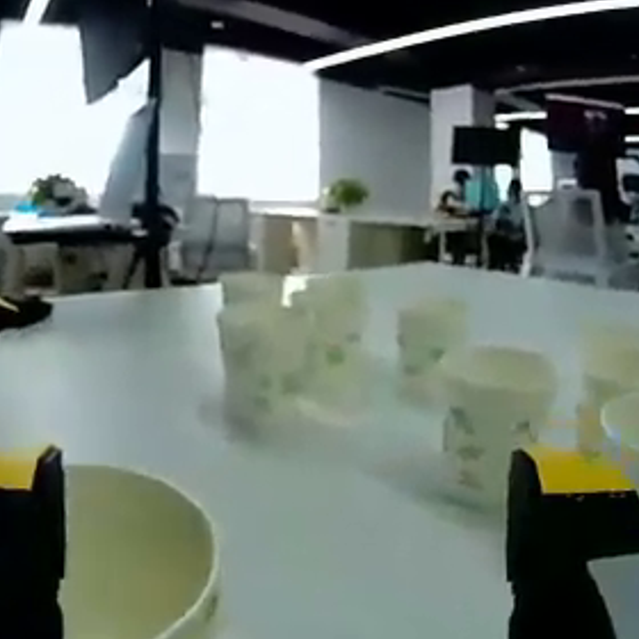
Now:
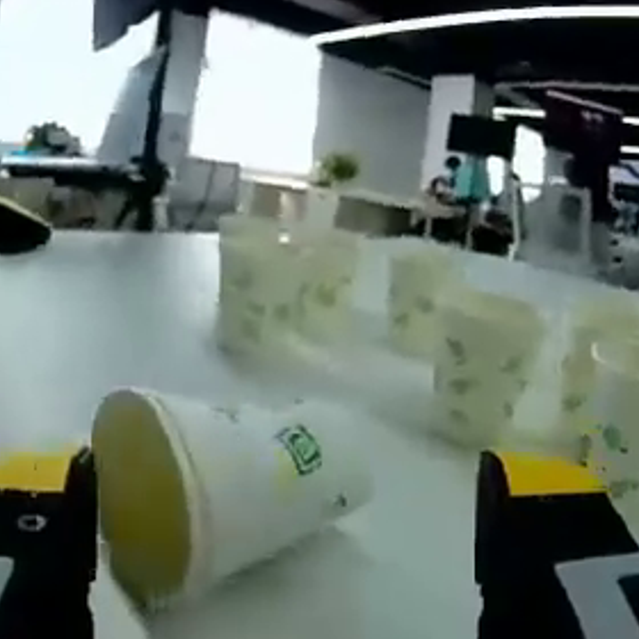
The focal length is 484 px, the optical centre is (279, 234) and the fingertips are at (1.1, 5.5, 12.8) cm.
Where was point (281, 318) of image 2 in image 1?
[289, 387]
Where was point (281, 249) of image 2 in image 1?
[285, 314]
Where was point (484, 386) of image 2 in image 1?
[496, 450]
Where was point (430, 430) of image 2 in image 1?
[443, 494]
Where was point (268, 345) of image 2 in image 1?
[278, 413]
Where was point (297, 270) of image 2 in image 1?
[303, 333]
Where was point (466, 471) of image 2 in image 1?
[481, 533]
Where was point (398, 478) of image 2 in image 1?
[414, 546]
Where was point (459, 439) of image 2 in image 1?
[473, 503]
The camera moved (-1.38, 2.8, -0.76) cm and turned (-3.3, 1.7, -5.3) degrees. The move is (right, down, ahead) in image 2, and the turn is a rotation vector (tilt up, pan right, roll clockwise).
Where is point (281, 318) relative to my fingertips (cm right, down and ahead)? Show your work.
Same point in image 1: (289, 387)
Lens distortion: too large to triangulate
Estimated depth ≈ 34.6 cm
Right of the camera = (x − centre x) × depth / focal length = (281 − 279) × 34.6 / 484 = 0.1 cm
Down from the camera = (y − centre y) × depth / focal length = (318 − 234) × 34.6 / 484 = 6.0 cm
Offset = (right, down, depth) − fingertips = (0.1, 6.0, 34.6) − (1.1, 5.5, 12.8) = (-1.0, 0.5, 21.8) cm
Would the fingertips close on that exact spot? no
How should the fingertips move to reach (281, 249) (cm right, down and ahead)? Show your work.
Same point in image 1: (285, 314)
Lens distortion: small
Without the rotation = (285, 314) rotated by (3.3, -1.7, 5.3) degrees = (265, 285)
Disparity in y = 285 − 249 = 36 px
Pixels from centre = 285 − 234 = 51 px
Depth = (focal length × move down − pixels from centre × move ahead) / disparity = (484 × 2.8 − 51 × (-0.76)) / 36 = (1355.2 − (-38.76)) / 36 = 1393.96 / 36 = 38.7 cm
Right of the camera = (x − centre x) × depth / focal length = (281 − 279) × 38.7 / 484 = 0.2 cm
Down from the camera = (y − centre y) × depth / focal length = (249 − 234) × 38.7 / 484 = 1.2 cm
Offset = (right, down, depth) − fingertips = (0.2, 1.2, 38.7) − (1.1, 5.5, 12.8) = (-0.9, -4.3, 25.9) cm
Would the fingertips close on that exact spot? no
